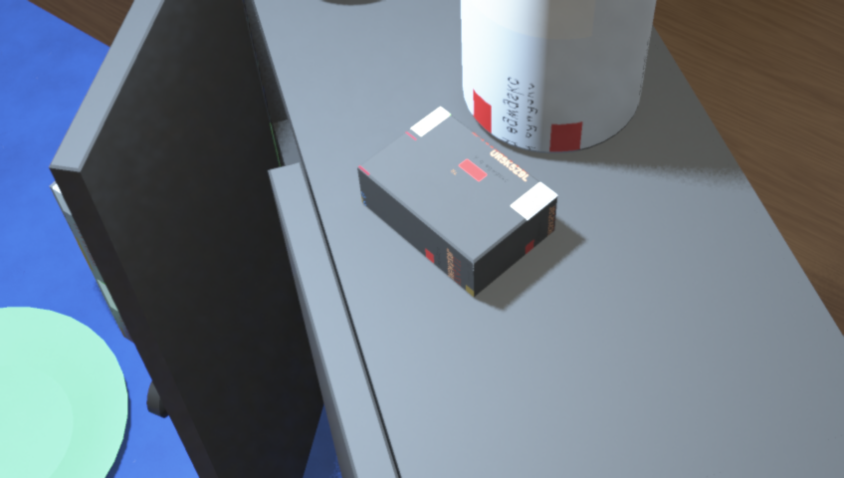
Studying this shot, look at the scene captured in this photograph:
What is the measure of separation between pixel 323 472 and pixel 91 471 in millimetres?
191

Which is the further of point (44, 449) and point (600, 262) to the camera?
point (44, 449)

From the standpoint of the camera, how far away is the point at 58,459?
3.126 ft

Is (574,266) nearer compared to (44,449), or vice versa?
(574,266)

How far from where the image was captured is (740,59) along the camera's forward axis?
2.253 m

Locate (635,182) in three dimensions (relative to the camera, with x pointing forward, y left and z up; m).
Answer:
(0.448, -0.084, 0.022)

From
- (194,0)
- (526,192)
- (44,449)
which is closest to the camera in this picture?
(526,192)

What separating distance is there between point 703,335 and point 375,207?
13.2 centimetres

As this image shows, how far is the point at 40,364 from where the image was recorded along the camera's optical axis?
100.6 cm

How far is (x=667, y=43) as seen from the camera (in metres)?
2.289

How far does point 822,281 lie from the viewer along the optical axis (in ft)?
6.356

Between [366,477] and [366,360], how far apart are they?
0.147 feet

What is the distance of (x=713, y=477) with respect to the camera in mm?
373

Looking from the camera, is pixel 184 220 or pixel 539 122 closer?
pixel 539 122

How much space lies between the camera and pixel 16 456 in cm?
95.6

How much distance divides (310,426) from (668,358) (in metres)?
0.573

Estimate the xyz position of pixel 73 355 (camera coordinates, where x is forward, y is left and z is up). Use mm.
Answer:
(1002, 309, -103)

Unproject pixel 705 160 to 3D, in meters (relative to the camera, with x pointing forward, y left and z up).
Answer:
(0.453, -0.113, 0.031)

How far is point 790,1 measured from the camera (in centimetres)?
234.4

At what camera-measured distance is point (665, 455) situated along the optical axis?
1.244 ft

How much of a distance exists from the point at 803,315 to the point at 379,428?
15.8 cm

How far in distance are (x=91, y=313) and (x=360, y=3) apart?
0.621 m

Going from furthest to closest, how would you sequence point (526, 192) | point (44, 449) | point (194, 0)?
point (44, 449) → point (194, 0) → point (526, 192)
